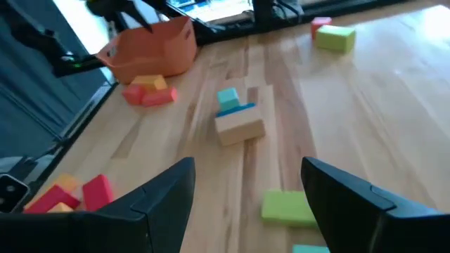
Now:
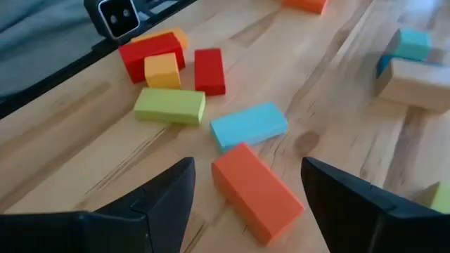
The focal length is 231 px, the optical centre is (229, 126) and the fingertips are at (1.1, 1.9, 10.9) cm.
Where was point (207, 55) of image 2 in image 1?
[93, 184]
